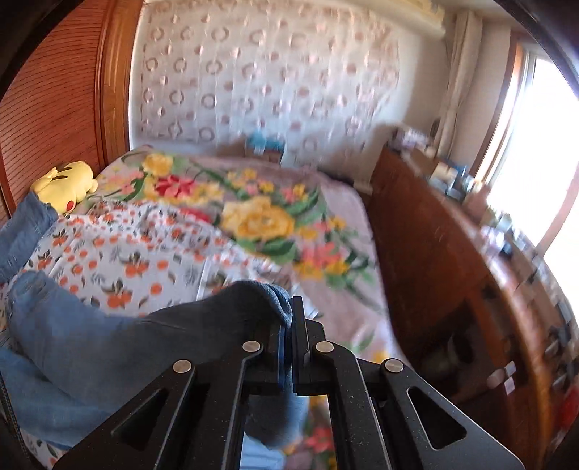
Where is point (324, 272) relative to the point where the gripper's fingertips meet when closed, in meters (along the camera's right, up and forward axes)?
(0.126, -0.044, 0.710)

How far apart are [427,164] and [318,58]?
1230mm

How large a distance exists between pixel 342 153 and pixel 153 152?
157.4 centimetres

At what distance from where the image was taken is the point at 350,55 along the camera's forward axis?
1369 millimetres

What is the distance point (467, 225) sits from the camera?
1.00m

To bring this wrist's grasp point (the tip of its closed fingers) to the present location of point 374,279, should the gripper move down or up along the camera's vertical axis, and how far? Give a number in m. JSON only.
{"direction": "down", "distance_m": 0.078}

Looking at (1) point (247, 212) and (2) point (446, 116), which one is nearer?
(1) point (247, 212)

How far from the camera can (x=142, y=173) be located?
1078 millimetres

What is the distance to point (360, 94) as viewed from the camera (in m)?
1.59

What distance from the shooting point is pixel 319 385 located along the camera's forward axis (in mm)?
71

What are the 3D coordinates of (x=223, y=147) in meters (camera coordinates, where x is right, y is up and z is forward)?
(-0.631, 0.985, 2.006)

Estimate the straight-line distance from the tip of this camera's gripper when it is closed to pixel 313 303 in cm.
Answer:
61.0

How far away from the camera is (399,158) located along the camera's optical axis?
5.336 feet

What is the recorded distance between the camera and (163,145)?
6.408 feet

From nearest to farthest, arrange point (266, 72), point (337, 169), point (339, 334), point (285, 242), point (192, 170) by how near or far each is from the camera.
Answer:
point (339, 334) → point (285, 242) → point (192, 170) → point (266, 72) → point (337, 169)

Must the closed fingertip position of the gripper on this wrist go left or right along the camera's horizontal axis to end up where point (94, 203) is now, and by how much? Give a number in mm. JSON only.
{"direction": "left", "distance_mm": 865}

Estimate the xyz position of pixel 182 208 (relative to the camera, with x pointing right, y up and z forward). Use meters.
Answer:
(-0.472, 0.186, 0.943)

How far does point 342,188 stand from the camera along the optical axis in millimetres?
1448

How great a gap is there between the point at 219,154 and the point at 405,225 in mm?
1766

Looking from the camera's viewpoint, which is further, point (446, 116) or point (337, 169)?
point (337, 169)

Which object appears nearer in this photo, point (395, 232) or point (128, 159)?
point (128, 159)

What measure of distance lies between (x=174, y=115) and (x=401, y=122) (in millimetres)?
2129

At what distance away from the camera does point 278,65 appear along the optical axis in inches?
59.01

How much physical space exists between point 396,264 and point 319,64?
1732mm

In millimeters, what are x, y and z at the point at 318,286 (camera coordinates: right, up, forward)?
(100, -123, 780)

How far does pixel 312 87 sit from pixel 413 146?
0.97 m

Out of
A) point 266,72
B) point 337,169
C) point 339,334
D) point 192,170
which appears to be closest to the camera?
point 339,334
